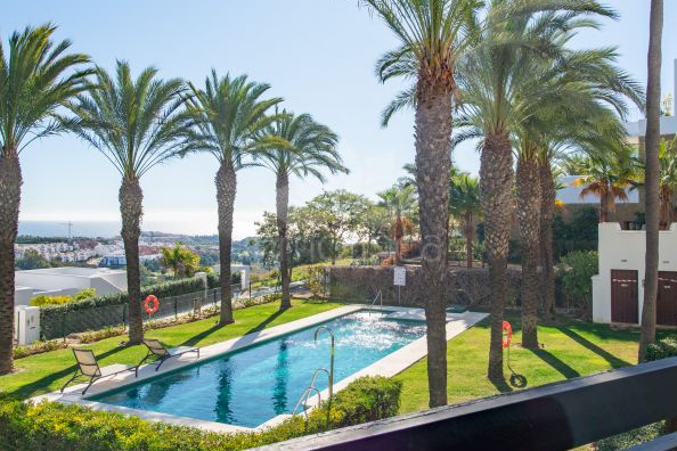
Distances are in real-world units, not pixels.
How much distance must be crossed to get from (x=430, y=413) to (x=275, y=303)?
78.2ft

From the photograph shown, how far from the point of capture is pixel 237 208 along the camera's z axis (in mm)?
20715

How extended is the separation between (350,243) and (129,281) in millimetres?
21758

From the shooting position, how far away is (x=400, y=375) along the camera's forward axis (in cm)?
1271

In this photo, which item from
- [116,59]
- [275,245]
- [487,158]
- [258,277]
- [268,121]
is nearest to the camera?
[487,158]

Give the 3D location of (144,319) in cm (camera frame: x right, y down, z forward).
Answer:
(-723, 348, 2071)

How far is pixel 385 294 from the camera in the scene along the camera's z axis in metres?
24.1

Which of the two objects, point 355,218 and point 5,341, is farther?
point 355,218

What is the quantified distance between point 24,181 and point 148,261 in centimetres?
2142

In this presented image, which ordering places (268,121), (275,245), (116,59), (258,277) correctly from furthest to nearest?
1. (275,245)
2. (258,277)
3. (268,121)
4. (116,59)

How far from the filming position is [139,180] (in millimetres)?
17506

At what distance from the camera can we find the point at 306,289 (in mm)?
27345

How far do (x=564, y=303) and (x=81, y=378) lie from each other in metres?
16.6

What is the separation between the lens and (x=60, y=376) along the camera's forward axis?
42.8ft

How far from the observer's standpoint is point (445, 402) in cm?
907

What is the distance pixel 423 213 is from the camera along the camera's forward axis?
9.71 metres

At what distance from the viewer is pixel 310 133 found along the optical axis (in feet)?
75.0

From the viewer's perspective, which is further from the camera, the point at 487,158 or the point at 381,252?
the point at 381,252

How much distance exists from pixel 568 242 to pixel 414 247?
450 inches

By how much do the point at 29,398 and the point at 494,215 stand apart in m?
10.7

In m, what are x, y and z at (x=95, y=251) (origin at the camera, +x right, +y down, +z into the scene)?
(-28.21, 2.92, 64.19)

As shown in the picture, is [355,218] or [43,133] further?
[355,218]

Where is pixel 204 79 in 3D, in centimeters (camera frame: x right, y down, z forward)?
(-469, -515, 1909)
